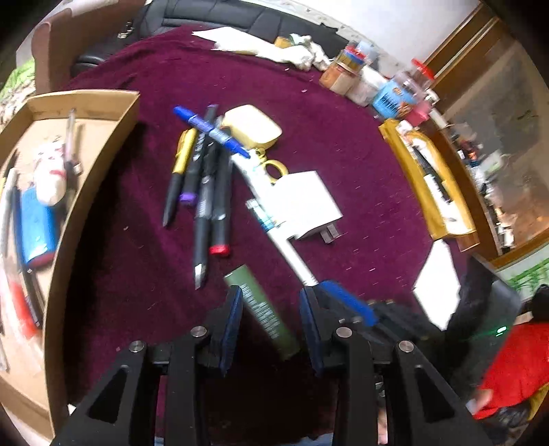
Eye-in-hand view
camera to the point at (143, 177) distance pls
roughly 15.4 cm

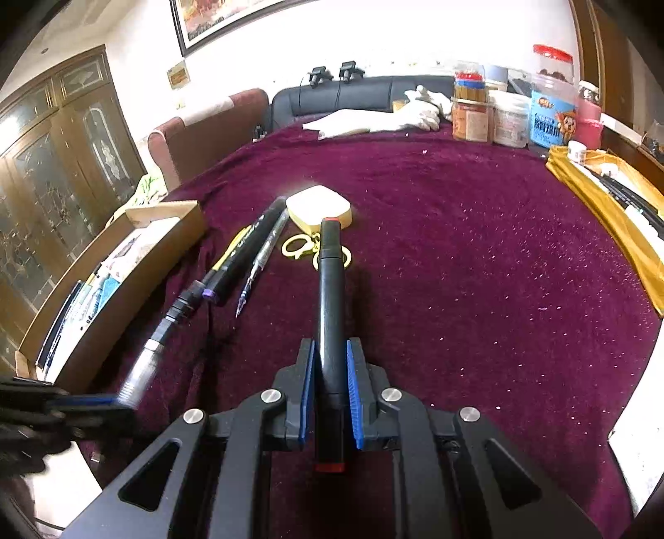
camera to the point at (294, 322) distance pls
roughly 16.5 cm

